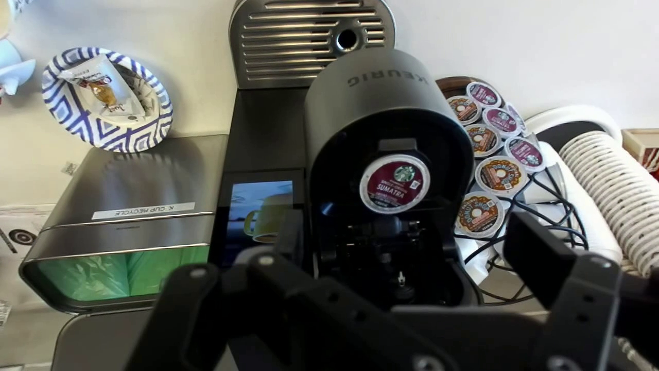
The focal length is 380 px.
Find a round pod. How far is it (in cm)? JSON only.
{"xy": [395, 184], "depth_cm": 26.4}
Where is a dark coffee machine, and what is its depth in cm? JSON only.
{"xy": [370, 87], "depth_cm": 25.3}
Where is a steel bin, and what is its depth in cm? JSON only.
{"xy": [150, 180], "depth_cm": 50.2}
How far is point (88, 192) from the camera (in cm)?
48.7
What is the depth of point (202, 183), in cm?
49.4
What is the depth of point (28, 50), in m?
0.46
